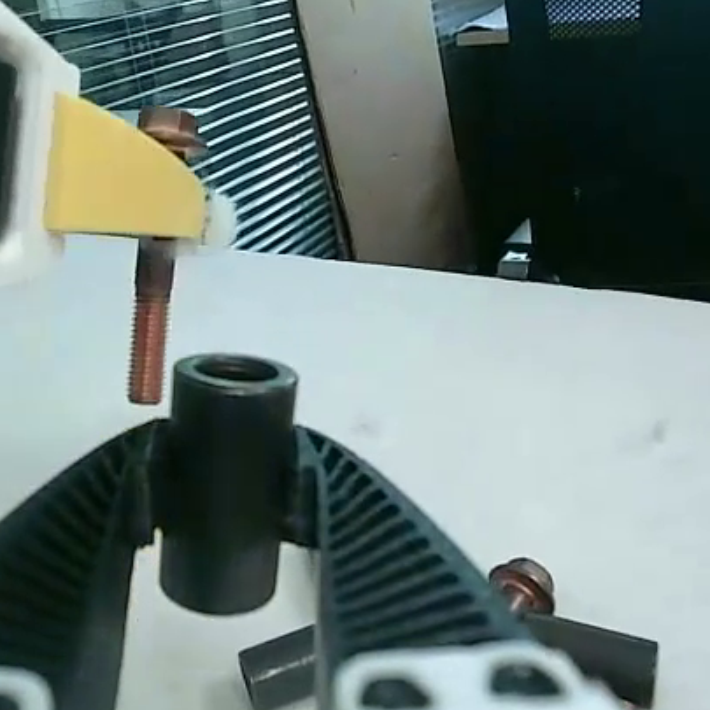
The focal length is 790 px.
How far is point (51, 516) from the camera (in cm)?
10.2
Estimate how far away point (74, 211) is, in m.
0.15
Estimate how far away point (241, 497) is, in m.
0.12
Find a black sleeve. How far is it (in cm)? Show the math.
Position in the image: (227, 474)
Opposite edges: (162, 474), (294, 494)
Apparent size = √((294 − 162)² + (494 − 474)²) = 134 px
Actual size ≈ 2.0 cm
Depth = focal length × actual size ÷ apparent size = 790 × 2.0 ÷ 134 = 11.8 cm
